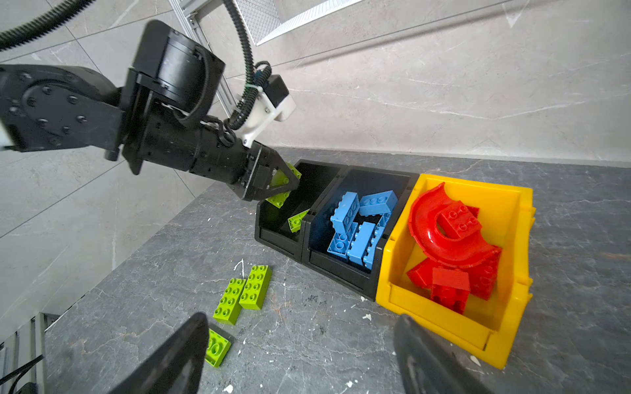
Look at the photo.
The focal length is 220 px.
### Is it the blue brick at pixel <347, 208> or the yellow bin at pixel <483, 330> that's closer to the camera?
the yellow bin

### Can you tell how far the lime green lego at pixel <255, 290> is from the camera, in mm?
about 352 millimetres

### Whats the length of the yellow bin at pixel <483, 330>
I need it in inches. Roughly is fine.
about 7 inches

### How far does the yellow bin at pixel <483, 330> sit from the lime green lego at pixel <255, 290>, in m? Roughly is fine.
about 0.29 metres

